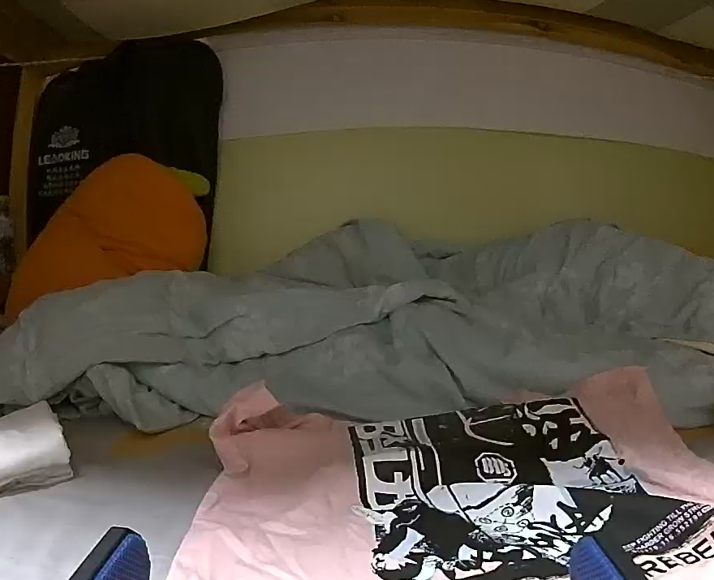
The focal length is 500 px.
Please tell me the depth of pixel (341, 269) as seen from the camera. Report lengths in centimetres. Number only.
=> 97.1
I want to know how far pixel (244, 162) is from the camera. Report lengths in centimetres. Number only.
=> 113.3
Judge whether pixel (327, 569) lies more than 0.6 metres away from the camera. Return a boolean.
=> false
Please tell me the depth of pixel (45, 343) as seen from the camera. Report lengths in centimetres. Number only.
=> 60.3
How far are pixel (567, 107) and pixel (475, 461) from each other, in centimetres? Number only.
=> 107.1
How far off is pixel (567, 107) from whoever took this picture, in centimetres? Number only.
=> 114.9
